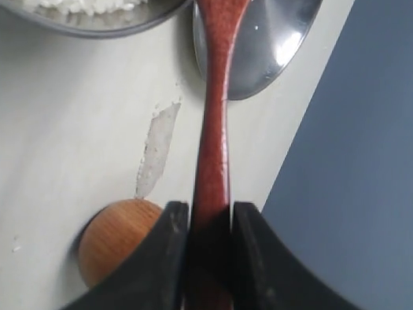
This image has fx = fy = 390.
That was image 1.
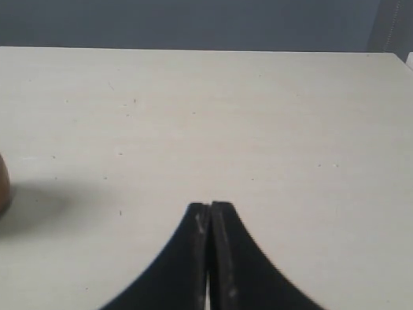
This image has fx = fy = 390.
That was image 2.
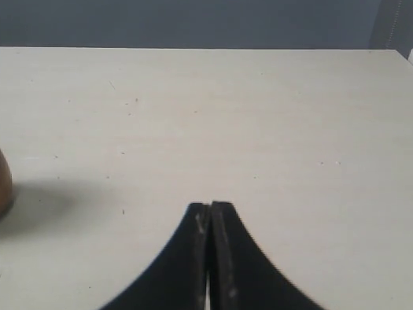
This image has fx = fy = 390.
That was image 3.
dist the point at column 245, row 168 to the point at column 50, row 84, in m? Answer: 0.304 m.
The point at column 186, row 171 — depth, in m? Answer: 0.403 m.
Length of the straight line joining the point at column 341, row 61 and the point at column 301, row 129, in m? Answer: 0.218 m.
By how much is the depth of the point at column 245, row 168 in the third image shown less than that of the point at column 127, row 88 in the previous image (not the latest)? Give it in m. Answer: 0.124 m.
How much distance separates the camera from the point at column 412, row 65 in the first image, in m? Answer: 0.514 m.
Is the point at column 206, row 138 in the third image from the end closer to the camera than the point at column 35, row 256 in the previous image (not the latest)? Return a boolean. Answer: True
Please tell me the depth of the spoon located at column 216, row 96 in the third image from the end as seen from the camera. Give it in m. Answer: 0.109 m.
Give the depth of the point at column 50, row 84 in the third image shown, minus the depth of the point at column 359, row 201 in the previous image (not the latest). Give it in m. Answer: 0.154 m.
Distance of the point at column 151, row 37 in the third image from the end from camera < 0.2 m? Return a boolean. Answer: False
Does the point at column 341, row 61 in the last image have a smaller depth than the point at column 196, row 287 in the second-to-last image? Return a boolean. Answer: False
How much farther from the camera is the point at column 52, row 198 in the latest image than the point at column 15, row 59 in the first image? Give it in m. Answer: 0.190 m.
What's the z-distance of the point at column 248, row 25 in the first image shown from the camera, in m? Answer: 0.320 m.
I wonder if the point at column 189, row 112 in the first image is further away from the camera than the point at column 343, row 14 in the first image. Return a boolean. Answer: False
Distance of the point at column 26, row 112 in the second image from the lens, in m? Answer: 0.476 m.
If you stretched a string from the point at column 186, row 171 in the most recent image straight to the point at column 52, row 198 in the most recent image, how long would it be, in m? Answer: 0.129 m.
